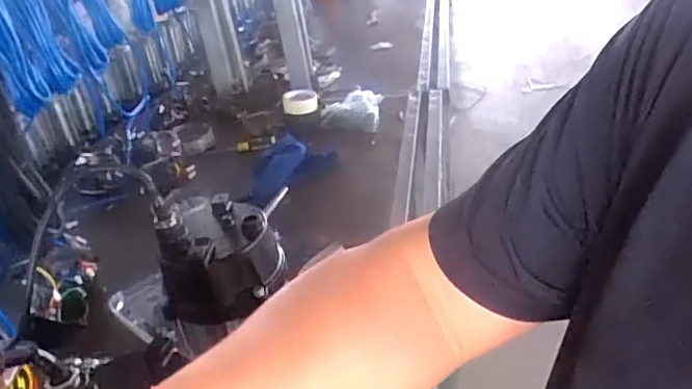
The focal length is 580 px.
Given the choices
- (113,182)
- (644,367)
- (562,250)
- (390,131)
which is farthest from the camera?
(390,131)

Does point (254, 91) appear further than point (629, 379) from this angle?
Yes

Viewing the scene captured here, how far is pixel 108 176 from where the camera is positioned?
1.408 metres

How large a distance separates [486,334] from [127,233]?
1057 millimetres

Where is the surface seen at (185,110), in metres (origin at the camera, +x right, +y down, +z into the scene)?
(-0.510, -0.266, 1.841)

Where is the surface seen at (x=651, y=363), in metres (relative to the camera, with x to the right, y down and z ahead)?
(0.126, 0.069, 0.238)

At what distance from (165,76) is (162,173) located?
941 mm

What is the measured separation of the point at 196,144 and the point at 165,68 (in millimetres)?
712

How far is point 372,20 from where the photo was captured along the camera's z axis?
9.001 ft

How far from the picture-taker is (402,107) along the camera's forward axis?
5.471ft

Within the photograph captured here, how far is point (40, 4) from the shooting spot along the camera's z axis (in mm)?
1122

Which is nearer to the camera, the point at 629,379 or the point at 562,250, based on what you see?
the point at 629,379

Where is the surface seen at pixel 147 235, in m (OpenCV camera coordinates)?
(-0.436, 0.090, 1.270)

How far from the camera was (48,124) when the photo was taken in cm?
161.0

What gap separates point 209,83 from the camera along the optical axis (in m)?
2.061

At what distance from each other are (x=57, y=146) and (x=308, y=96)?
2.458 ft

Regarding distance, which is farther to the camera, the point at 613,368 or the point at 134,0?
the point at 134,0

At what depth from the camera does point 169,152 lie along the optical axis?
153.7 centimetres

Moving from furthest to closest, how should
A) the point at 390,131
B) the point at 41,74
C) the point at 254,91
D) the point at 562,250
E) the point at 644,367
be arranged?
the point at 254,91 → the point at 390,131 → the point at 41,74 → the point at 562,250 → the point at 644,367

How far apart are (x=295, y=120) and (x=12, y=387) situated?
0.913 meters

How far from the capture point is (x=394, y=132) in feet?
5.417

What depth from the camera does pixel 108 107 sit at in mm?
1782

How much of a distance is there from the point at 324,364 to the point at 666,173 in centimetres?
19.0
